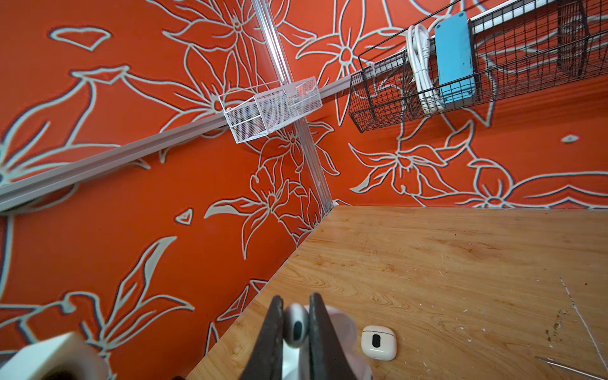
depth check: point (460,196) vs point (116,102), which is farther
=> point (460,196)
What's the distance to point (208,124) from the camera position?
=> around 539 mm
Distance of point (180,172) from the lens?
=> around 502 mm
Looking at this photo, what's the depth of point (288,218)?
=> around 744 mm
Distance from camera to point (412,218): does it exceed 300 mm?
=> yes
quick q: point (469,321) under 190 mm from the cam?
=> no
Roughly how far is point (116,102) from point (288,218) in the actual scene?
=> around 531 mm
